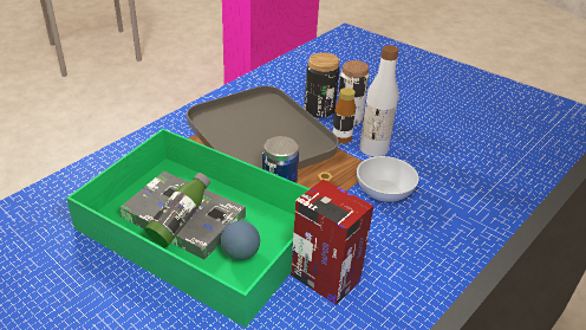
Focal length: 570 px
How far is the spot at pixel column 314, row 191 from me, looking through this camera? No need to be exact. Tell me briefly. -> Roughly 34 inches.
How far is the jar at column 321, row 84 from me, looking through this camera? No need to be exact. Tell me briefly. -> Roughly 50 inches.
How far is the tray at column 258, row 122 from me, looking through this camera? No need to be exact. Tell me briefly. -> Roughly 51 inches.
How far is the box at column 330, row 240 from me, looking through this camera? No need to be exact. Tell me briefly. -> Roughly 33 inches.
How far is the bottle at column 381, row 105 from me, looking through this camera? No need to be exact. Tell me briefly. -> Roughly 45 inches.
